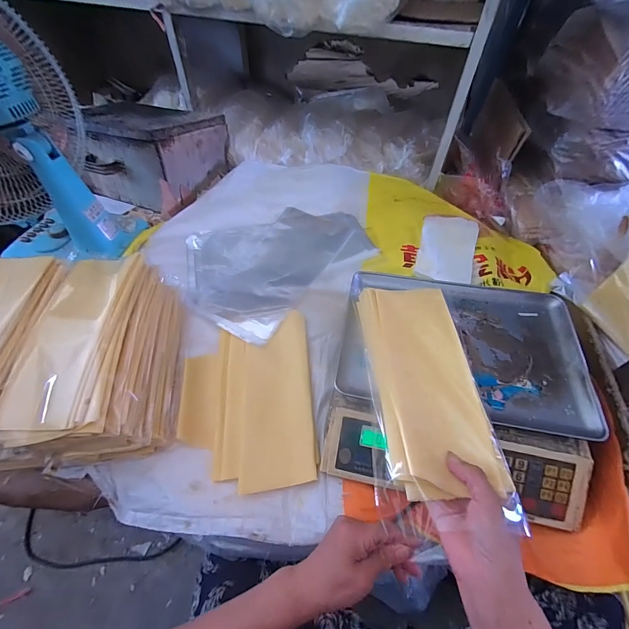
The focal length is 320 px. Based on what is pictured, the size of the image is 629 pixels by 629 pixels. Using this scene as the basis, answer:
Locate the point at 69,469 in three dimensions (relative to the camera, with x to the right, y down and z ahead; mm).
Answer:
(-359, 226, 470)

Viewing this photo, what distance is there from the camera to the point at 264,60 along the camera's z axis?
113.2cm

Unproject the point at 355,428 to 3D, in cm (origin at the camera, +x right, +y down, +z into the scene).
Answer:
(5.7, 15.7, 44.2)

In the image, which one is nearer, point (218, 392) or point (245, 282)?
point (218, 392)

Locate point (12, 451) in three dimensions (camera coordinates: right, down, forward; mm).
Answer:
(-375, 169, 399)

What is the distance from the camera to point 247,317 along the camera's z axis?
0.594 m

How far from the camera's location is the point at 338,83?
1437 mm

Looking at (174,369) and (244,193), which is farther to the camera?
(244,193)

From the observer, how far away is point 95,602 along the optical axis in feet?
2.402

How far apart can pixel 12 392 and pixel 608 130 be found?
1.118 metres

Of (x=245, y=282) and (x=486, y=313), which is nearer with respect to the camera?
(x=486, y=313)

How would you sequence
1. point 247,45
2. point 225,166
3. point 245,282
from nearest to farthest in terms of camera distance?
point 245,282 → point 225,166 → point 247,45

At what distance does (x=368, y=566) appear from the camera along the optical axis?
1.016 feet

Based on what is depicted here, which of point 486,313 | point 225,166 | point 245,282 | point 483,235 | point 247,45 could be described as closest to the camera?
point 486,313

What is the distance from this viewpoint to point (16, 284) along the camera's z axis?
479 millimetres

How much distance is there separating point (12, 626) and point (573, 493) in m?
1.117

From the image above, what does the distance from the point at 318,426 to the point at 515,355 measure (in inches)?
12.20

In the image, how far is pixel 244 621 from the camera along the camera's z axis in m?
0.301

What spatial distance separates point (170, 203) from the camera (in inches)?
31.98

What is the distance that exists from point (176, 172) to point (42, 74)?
282 mm

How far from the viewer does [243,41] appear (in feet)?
3.661

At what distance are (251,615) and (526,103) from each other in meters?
1.185

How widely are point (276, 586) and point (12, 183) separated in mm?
836
